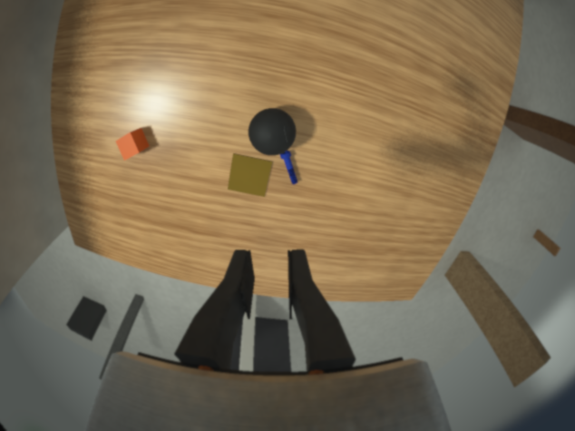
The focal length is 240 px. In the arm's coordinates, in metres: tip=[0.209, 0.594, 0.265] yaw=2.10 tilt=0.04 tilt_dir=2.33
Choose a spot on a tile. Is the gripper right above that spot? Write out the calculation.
Tile: pixel (249, 174)
Where the gripper would land: (273, 155)
Gap right in the picture ≈ -0.038 m
Gap up in the picture ≈ -0.041 m
Picture right, in the arm's axes = (cos(yaw), sin(yaw)) = (cos(2.10), sin(2.10)) = (-0.505, 0.863)
Picture up, in the arm's axes = (-sin(yaw), cos(yaw)) = (-0.863, -0.505)
Move = gap right × picture right + gap up × picture up = -0.038 × (-0.505, 0.863) + (-0.041) × (-0.863, -0.505) = (0.055, -0.012) m
New position = tip + move = (0.209, 0.594) + (0.055, -0.012) = (0.264, 0.582) m
Length of the move = √(0.055² + (-0.012)²) = 0.056 m
Lined up (within 0.02 m)? 0.056 ≥ 0.02, so no
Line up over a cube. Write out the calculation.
Cube: pixel (132, 143)
Where the gripper would land: (273, 155)
Gap right in the picture ≈ -0.204 m
Gap up in the picture ≈ 0.027 m
Picture right, in the arm's axes = (cos(yaw), sin(yaw)) = (cos(2.10), sin(2.10)) = (-0.505, 0.863)
Picture up, in the arm's axes = (-sin(yaw), cos(yaw)) = (-0.863, -0.505)
Move = gap right × picture right + gap up × picture up = -0.204 × (-0.505, 0.863) + 0.027 × (-0.863, -0.505) = (0.080, -0.190) m
New position = tip + move = (0.209, 0.594) + (0.080, -0.190) = (0.289, 0.404) m
Length of the move = √(0.080² + (-0.190)²) = 0.206 m
Already lined up (within 0.02 m)? 0.206 ≥ 0.02, so no
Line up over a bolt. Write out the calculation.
Bolt: pixel (289, 166)
Where the gripper would land: (273, 155)
Gap right in the picture ≈ 0.022 m
Gap up in the picture ≈ -0.027 m
Picture right, in the arm's axes = (cos(yaw), sin(yaw)) = (cos(2.10), sin(2.10)) = (-0.505, 0.863)
Picture up, in the arm's axes = (-sin(yaw), cos(yaw)) = (-0.863, -0.505)
Move = gap right × picture right + gap up × picture up = 0.022 × (-0.505, 0.863) + (-0.027) × (-0.863, -0.505) = (0.012, 0.033) m
New position = tip + move = (0.209, 0.594) + (0.012, 0.033) = (0.221, 0.627) m
Length of the move = √(0.012² + 0.033²) = 0.035 m
Already lined up (within 0.02 m)? 0.035 ≥ 0.02, so no
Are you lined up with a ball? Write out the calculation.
Ball: pixel (272, 132)
Where the gripper would land: (273, 155)
Gap right in the picture ≈ 0.000 m
Gap up in the picture ≈ 0.034 m
Picture right, in the arm's axes = (cos(yaw), sin(yaw)) = (cos(2.10), sin(2.10)) = (-0.505, 0.863)
Picture up, in the arm's axes = (-sin(yaw), cos(yaw)) = (-0.863, -0.505)
Move = gap right × picture right + gap up × picture up = 0.000 × (-0.505, 0.863) + 0.034 × (-0.863, -0.505) = (-0.029, -0.017) m
New position = tip + move = (0.209, 0.594) + (-0.029, -0.017) = (0.180, 0.577) m
Length of the move = √((-0.029)² + (-0.017)²) = 0.034 m
Lined up (within 0.02 m)? 0.034 ≥ 0.02, so no
